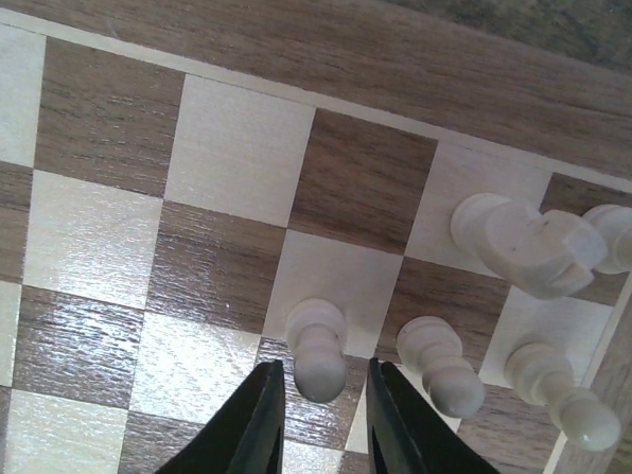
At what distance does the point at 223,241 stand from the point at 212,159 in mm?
20

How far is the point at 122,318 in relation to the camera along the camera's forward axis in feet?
0.35

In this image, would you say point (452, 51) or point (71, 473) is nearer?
point (452, 51)

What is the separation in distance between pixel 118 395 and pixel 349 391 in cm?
6.3

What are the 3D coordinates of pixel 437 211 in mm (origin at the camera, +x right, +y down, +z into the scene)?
(31, -6, 104)

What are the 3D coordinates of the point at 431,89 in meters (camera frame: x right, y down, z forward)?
(0.027, -0.035, 0.097)

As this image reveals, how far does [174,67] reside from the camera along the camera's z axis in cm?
9.3

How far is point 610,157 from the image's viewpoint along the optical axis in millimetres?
103

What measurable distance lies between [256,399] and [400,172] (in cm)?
6.1

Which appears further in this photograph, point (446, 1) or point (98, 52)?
point (446, 1)

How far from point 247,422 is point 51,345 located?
7.3 cm

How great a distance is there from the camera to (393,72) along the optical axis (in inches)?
3.77

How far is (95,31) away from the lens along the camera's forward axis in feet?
0.30

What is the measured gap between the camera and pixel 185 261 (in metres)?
0.10

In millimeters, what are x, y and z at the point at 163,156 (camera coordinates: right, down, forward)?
(-36, -19, 98)

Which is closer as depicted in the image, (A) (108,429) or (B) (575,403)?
(B) (575,403)

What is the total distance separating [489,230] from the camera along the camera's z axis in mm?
84

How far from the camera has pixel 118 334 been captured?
0.353 ft

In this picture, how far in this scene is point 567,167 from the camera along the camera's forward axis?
0.10 m

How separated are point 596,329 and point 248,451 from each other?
103 mm

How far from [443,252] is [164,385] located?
3.24 inches
